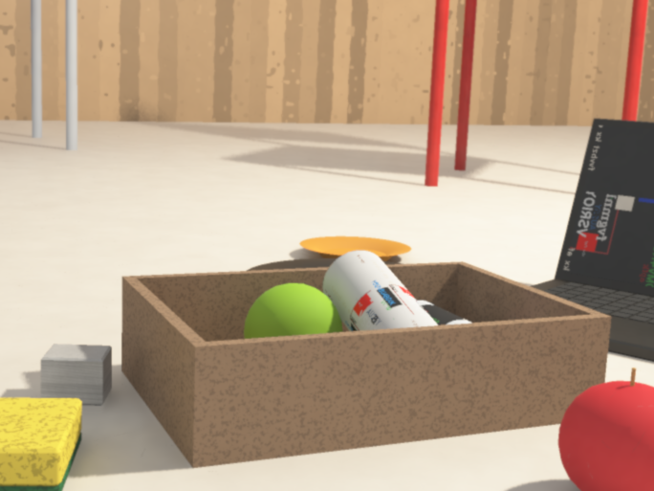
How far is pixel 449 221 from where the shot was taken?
1.626 metres

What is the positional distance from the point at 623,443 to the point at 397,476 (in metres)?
0.136

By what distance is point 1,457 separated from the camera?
1.792 ft

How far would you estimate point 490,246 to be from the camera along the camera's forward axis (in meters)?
1.411

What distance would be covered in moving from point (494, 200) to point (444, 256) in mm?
628

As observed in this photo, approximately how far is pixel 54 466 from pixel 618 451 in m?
0.305

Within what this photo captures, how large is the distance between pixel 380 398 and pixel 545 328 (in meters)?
0.128

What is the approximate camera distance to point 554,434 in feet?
2.253

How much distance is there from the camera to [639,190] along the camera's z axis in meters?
1.116

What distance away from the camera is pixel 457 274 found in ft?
2.878

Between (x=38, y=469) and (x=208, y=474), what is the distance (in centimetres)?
9.9

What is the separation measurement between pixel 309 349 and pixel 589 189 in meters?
0.628

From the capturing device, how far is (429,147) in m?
2.082

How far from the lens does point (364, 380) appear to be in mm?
638

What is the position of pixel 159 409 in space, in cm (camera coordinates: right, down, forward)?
(-11.2, 10.9, 67.4)

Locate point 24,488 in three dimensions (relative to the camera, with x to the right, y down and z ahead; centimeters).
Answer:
(-16.6, 13.3, 55.1)

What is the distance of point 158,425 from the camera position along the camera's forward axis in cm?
66.9

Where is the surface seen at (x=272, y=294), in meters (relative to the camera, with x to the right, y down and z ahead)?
(-0.040, 0.036, 0.744)
